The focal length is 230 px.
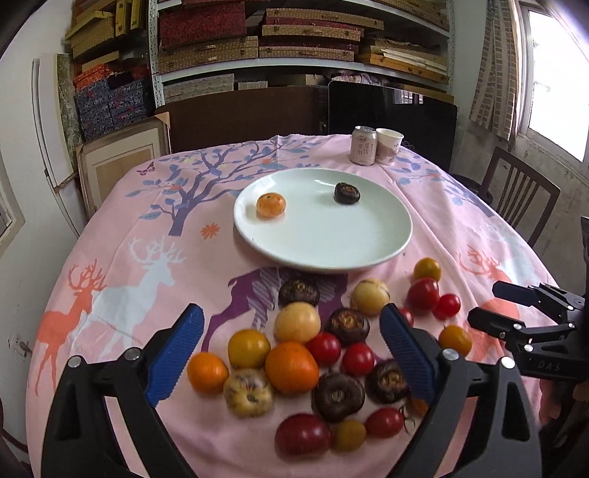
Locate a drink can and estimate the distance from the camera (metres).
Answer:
[363,145], 0.510 metres

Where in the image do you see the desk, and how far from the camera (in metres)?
(118,275), 0.253 metres

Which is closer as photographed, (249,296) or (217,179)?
(249,296)

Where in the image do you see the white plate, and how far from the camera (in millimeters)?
[370, 237], 319 millimeters

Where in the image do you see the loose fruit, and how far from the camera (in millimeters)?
(317, 354), 179 millimeters

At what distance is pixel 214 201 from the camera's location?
397mm

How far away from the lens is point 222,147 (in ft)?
2.08

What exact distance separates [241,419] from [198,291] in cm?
15.5

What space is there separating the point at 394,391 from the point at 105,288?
358 millimetres

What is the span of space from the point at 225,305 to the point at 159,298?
86 millimetres

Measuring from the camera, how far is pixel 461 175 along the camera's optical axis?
137.3 cm

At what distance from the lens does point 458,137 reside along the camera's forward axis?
1286 mm

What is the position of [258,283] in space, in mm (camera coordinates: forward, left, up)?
(264, 41, -51)

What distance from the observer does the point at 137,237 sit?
316mm

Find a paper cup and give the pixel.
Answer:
[389,146]

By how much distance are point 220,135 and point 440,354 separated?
1298mm

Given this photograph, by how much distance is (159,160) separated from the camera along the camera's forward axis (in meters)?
0.58

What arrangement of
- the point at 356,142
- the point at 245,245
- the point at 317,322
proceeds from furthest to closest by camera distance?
the point at 356,142 → the point at 245,245 → the point at 317,322

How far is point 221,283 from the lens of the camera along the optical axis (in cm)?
26.2

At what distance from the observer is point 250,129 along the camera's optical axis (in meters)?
1.14

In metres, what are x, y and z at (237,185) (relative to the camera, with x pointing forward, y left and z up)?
(0.448, 0.114, 0.108)

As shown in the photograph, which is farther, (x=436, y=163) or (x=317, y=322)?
(x=436, y=163)
